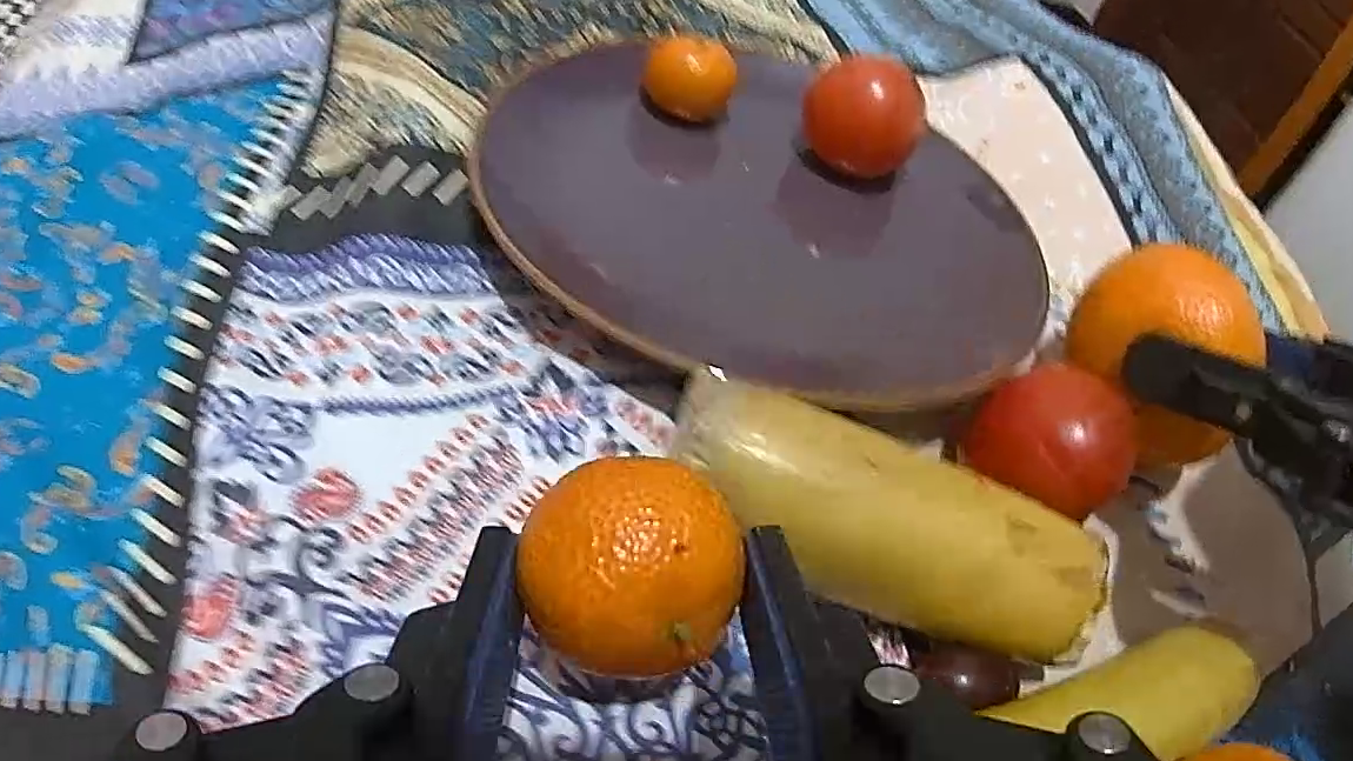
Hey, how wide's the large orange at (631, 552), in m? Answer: Roughly 0.034m.
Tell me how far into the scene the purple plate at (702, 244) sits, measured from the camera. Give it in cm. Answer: Roughly 22.1cm.
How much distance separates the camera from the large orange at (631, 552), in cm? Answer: Roughly 10.0cm.
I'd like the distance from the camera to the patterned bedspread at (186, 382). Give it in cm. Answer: Roughly 16.0cm.
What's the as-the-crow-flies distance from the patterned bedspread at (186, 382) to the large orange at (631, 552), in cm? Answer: Roughly 13.1cm.
